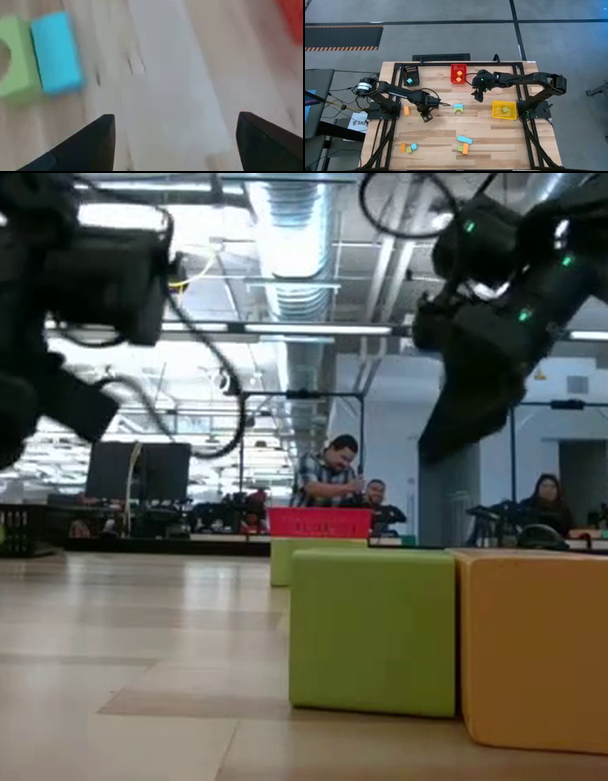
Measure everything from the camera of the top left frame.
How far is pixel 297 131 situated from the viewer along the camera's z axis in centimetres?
20.2

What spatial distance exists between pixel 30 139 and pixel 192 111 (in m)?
0.122

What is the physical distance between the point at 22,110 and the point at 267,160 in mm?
196

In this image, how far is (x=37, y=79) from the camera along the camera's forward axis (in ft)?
0.690

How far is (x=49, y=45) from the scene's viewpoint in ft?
0.727

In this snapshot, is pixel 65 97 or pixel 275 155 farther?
pixel 65 97

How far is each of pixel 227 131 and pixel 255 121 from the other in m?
0.113

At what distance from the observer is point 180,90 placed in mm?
218

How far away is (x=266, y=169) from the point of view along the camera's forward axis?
0.278 ft

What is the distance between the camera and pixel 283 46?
21.9cm

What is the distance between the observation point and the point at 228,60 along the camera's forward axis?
220 millimetres

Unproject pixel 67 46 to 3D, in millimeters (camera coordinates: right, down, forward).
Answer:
(-63, -29, 220)

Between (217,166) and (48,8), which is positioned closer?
(217,166)

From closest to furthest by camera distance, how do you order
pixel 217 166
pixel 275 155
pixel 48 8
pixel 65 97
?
1. pixel 275 155
2. pixel 217 166
3. pixel 65 97
4. pixel 48 8

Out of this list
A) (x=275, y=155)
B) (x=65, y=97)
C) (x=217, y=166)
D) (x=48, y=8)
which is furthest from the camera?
(x=48, y=8)

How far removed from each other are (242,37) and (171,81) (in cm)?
6.4

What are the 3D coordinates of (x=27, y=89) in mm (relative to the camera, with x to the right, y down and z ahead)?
(-87, 3, 204)

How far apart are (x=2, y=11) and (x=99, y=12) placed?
0.088m

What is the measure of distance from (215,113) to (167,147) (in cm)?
4.1

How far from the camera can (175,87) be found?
21.9 cm

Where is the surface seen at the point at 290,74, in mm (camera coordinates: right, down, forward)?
(100, -8, 213)

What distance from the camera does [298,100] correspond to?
20.7 centimetres

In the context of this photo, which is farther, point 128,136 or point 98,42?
point 98,42
